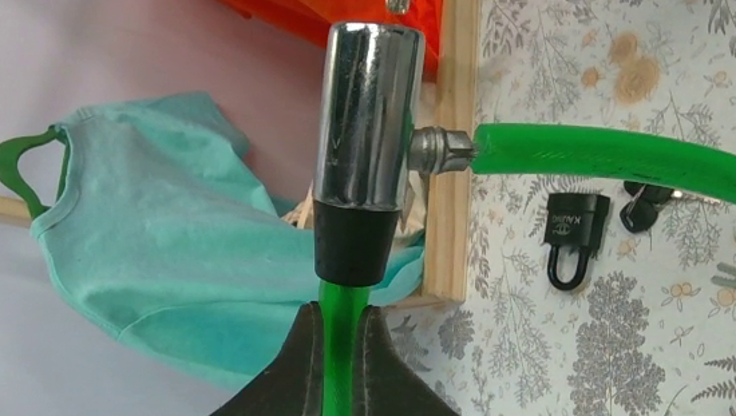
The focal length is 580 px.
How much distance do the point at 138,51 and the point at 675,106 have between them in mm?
686

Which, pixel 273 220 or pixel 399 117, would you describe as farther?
pixel 273 220

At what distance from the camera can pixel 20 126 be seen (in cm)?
70.1

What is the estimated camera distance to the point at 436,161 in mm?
133

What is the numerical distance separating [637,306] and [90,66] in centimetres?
72.3

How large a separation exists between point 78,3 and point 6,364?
0.493 m

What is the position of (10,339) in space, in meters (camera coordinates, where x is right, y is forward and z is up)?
(-0.396, 0.613, -0.145)

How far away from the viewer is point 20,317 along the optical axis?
62.5cm

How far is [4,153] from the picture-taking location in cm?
54.4

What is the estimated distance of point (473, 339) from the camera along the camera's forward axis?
0.624m

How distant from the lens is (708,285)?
1.384 feet

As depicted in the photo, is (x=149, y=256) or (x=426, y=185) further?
(x=426, y=185)

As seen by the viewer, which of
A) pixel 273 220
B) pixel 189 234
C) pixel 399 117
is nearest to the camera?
pixel 399 117

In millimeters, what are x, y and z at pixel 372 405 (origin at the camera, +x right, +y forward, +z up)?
(1, 82, -29)

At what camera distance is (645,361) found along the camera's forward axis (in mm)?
447

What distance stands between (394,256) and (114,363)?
1.160ft

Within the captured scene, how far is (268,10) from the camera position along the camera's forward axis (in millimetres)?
798

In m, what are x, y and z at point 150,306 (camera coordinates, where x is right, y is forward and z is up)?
(-0.177, 0.459, -0.081)

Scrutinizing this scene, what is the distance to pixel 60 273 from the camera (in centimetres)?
44.9

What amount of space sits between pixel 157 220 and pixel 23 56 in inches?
13.94

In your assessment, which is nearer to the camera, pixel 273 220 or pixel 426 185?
pixel 273 220

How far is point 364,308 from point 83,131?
0.614 meters

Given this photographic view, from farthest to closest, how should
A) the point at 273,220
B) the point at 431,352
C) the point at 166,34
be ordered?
the point at 166,34 → the point at 431,352 → the point at 273,220
